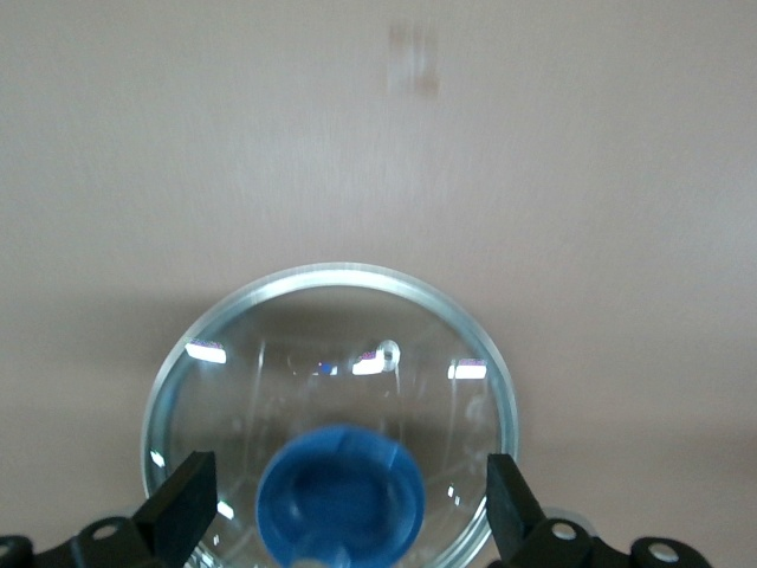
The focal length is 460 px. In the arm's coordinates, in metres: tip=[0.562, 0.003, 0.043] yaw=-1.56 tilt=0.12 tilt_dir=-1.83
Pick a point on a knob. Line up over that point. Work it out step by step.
Knob: at (341, 495)
Spot straight below the gripper: (351, 445)
Offset right in the picture ≈ -0.005 m
Offset up in the picture ≈ -0.019 m
Picture right, in the arm's axes = (cos(yaw), sin(yaw)) = (cos(-1.56), sin(-1.56)) = (0.011, -1.000)
Picture up, in the arm's axes = (-sin(yaw), cos(yaw)) = (1.000, 0.011)
Move = offset right × picture right + offset up × picture up = -0.005 × (0.011, -1.000) + (-0.019) × (1.000, 0.011) = (-0.019, 0.005) m
Goal = tip + move = (0.562, 0.003) + (-0.019, 0.005) = (0.543, 0.008) m
Length of the move = √((-0.019)² + 0.005²) = 0.01965 m
Lined up before moving (within 0.02 m)? 0.01965 < 0.02, so yes
